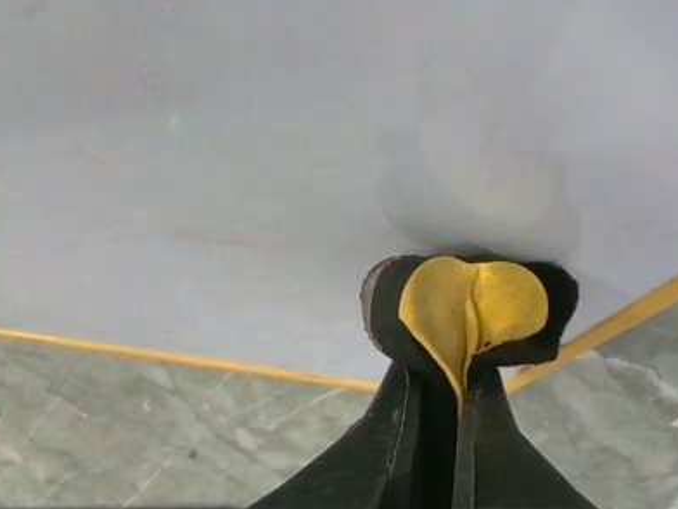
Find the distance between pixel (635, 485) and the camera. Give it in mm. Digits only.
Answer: 270
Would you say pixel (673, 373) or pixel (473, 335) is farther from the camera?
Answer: pixel (673, 373)
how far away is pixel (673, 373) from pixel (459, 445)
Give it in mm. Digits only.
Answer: 195
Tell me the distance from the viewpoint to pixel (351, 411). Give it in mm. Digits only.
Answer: 273
